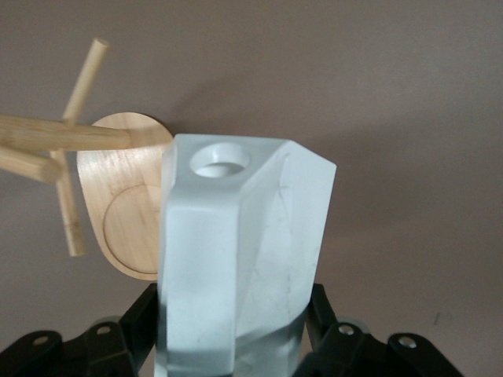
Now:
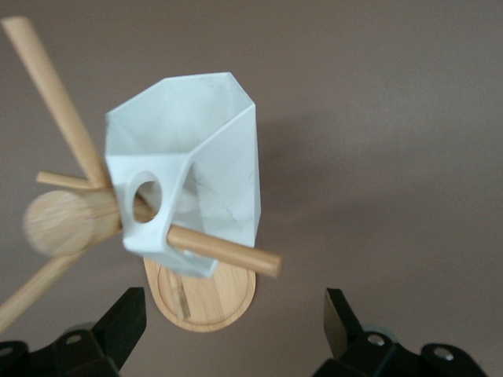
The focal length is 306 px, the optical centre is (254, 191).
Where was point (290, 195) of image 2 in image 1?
hidden
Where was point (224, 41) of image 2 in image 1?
out of view
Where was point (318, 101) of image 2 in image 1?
[266, 39]
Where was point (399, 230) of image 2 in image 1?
[355, 180]
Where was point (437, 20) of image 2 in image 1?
out of view
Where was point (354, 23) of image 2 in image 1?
out of view
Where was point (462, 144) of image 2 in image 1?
[428, 86]
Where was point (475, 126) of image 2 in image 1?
[443, 64]
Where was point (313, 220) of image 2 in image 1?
hidden
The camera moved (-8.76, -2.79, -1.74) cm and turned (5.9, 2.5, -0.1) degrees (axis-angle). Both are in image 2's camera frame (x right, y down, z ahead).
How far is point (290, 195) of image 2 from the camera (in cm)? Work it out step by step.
In image 1: hidden, so can't triangulate
Depth by eye: about 41.2 cm
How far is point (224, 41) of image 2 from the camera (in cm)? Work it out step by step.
In image 1: out of view, so can't triangulate
Depth by eye: about 39.7 cm
